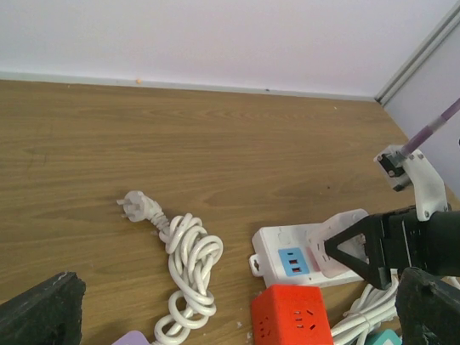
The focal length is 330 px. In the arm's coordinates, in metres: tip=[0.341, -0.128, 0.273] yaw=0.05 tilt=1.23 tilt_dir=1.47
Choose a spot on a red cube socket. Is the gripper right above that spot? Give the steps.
Red cube socket: pixel (290, 320)
Where the gripper would land: below the picture
Offset right in the picture ≈ 0.135 m
Offset up in the picture ≈ 0.073 m
Picture right, in the arm's axes = (cos(yaw), sin(yaw)) = (cos(0.05), sin(0.05)) = (0.999, 0.050)
Picture up, in the arm's axes = (-sin(yaw), cos(yaw)) = (-0.050, 0.999)
Move = offset right × picture right + offset up × picture up = 0.135 × (0.999, 0.050) + 0.073 × (-0.050, 0.999) = (0.131, 0.080) m
Goal = tip + move = (0.341, -0.128) + (0.131, 0.080) = (0.472, -0.048) m
Length of the move = √(0.131² + 0.080²) = 0.153 m
Lined up (within 0.02 m)? 0.153 ≥ 0.02, so no
